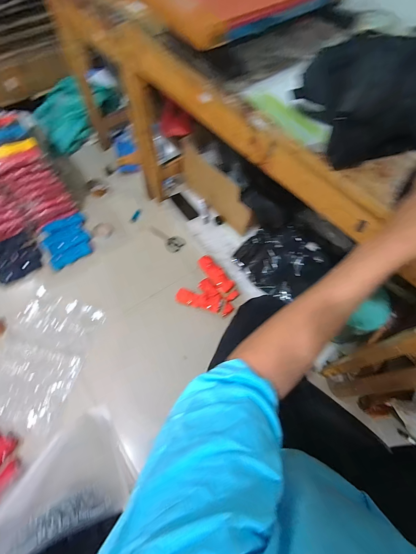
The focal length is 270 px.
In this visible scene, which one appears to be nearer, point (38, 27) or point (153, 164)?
point (153, 164)

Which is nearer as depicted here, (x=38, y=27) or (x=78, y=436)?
(x=78, y=436)

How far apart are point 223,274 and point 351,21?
2.822ft

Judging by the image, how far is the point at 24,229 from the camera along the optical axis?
1215 mm

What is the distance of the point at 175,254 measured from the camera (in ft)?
4.27

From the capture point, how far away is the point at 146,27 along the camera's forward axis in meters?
0.67

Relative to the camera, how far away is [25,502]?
82.3 cm

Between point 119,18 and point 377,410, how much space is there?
1.45 metres

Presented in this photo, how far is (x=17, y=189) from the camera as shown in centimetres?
109.6

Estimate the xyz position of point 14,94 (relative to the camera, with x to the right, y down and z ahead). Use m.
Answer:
(-1.008, -0.951, 1.419)

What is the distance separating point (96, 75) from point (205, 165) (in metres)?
0.77

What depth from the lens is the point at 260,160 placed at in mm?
644

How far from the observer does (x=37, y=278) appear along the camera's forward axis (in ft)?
3.94

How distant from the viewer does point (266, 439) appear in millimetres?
255

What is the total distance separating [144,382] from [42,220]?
85.4cm

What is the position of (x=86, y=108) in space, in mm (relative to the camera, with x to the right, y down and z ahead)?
(-630, -873, 1410)

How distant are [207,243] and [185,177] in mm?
387

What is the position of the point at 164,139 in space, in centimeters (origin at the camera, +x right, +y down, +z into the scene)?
(-20.2, -64.2, 127.2)

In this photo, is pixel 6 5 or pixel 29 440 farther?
pixel 6 5

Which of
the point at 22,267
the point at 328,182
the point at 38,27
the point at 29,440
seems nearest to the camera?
the point at 328,182

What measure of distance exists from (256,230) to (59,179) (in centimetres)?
89.3

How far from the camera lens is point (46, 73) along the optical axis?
1.44 metres

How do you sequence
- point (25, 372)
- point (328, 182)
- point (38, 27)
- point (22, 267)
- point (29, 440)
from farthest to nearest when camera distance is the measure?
point (38, 27) > point (22, 267) > point (25, 372) > point (29, 440) > point (328, 182)
